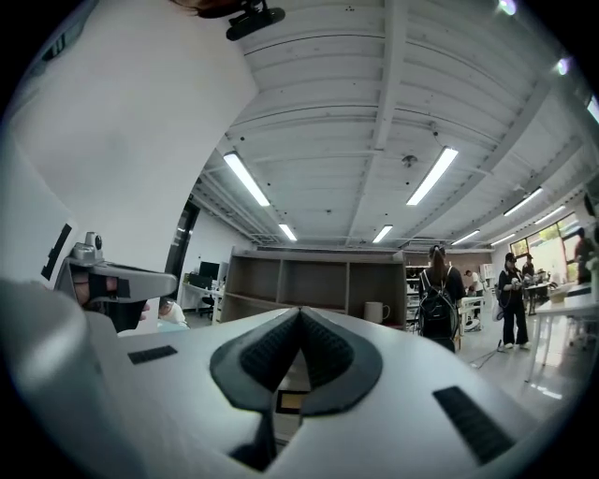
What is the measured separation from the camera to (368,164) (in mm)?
1793

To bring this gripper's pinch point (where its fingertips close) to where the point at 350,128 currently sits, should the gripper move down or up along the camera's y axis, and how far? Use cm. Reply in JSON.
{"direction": "up", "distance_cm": 139.6}

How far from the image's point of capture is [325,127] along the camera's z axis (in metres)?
1.452

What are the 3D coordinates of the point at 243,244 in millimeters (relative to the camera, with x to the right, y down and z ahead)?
(-2120, 207, 4911)

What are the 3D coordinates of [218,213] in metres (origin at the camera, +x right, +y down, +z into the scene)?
(-2.217, -0.670, 3.399)

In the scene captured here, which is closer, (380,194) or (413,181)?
(413,181)

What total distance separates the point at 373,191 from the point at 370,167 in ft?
2.674

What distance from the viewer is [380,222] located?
349.3 centimetres

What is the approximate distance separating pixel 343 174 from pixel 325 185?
42.1 cm

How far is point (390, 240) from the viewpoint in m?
4.064

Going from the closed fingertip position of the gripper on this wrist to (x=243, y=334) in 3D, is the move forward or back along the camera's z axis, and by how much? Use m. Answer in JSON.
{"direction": "back", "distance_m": 0.042}

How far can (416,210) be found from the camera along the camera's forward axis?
2754 mm

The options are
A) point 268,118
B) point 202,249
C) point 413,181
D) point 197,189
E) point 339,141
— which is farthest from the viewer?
point 202,249

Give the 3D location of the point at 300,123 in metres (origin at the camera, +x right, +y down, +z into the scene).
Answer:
(-0.014, -1.401, 1.421)

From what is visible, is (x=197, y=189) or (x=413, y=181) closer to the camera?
(x=413, y=181)

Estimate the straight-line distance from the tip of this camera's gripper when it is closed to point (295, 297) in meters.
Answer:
0.672

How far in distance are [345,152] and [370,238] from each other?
3.236 m

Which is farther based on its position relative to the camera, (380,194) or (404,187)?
(380,194)

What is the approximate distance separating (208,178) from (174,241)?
1.808 metres

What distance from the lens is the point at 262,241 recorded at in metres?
4.569

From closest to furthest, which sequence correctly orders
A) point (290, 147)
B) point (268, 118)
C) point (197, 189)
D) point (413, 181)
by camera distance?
point (268, 118) → point (290, 147) → point (413, 181) → point (197, 189)

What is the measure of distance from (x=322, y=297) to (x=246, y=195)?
2.899 m

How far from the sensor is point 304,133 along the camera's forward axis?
61.17 inches

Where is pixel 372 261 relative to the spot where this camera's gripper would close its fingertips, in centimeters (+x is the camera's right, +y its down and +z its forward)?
(31.3, 4.6, 47.1)

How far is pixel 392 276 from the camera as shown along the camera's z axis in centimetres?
64.1

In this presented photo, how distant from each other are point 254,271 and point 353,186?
7.637 ft

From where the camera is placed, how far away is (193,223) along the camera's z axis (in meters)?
3.075
